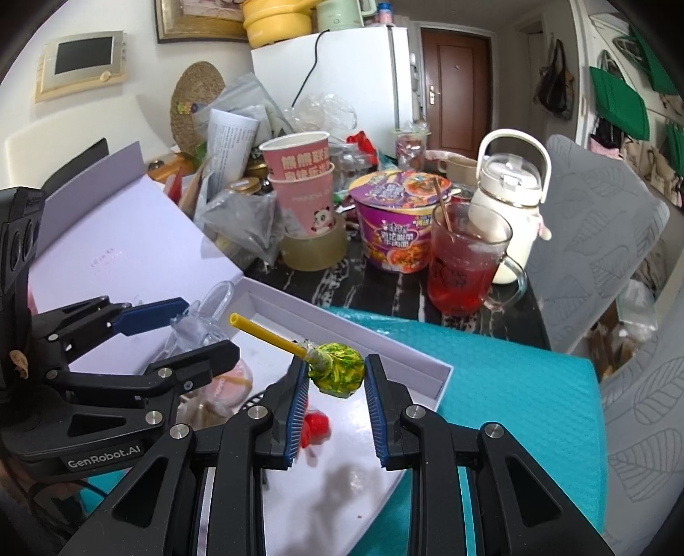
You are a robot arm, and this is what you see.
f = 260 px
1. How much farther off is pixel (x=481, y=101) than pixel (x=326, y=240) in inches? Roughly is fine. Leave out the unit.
78
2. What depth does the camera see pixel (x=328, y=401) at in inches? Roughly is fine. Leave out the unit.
8
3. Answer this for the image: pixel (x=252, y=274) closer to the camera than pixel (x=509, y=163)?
Nope
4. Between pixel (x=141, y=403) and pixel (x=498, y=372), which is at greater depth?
pixel (x=498, y=372)
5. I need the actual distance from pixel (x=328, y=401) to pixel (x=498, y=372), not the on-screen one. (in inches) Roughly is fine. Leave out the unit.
6
